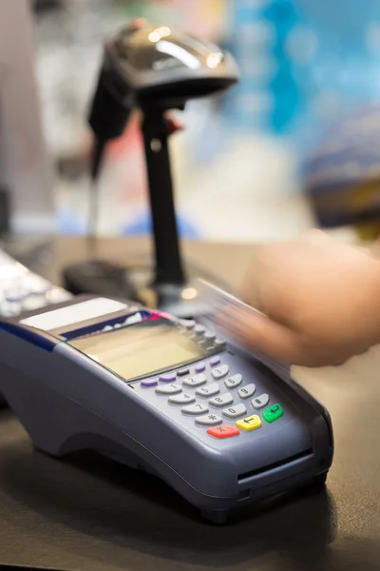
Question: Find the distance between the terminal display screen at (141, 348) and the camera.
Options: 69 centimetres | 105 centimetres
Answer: 69 centimetres

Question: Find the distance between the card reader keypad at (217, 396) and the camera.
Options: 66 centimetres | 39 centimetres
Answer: 66 centimetres

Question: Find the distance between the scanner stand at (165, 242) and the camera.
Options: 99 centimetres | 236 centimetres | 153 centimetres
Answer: 99 centimetres

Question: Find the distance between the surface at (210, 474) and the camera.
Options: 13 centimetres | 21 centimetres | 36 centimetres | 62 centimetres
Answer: 62 centimetres

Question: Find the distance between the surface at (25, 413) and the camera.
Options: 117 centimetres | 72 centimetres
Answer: 72 centimetres

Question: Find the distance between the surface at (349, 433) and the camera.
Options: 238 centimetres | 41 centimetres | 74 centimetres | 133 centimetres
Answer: 74 centimetres

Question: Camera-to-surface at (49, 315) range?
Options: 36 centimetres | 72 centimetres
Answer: 72 centimetres

